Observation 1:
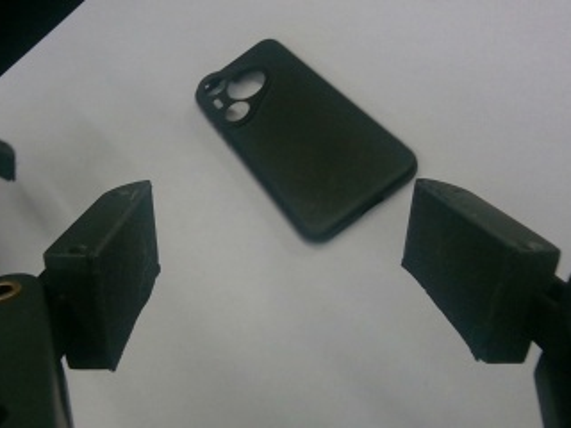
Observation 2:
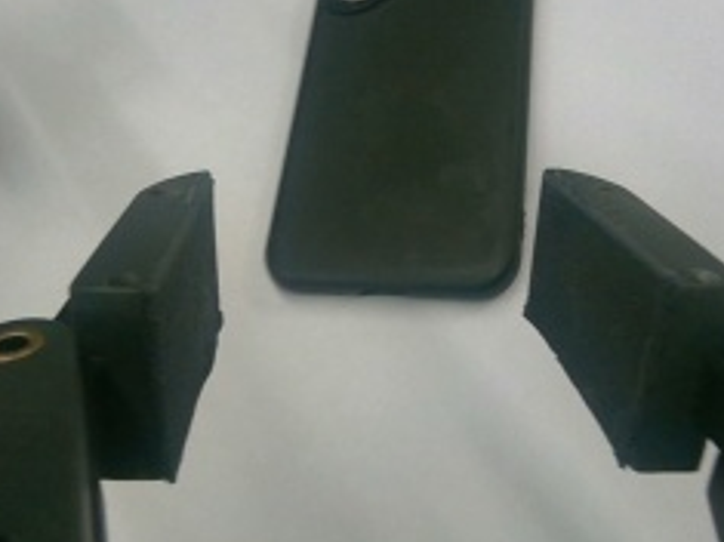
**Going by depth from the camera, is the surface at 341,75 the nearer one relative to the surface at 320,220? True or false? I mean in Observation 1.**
False.

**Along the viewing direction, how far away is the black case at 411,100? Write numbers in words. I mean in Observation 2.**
Twenty-one centimetres.

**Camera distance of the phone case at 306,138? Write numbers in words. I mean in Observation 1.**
Twenty-four centimetres.

